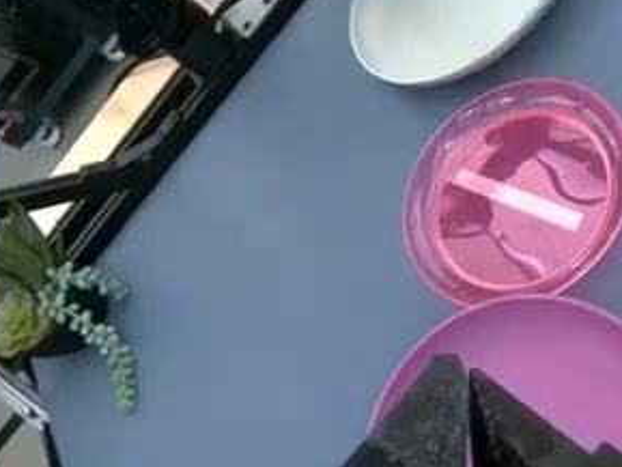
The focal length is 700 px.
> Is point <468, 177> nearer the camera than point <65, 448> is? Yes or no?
yes
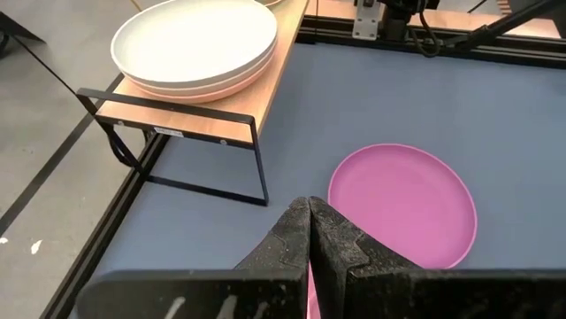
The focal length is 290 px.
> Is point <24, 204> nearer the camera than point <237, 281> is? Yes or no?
no
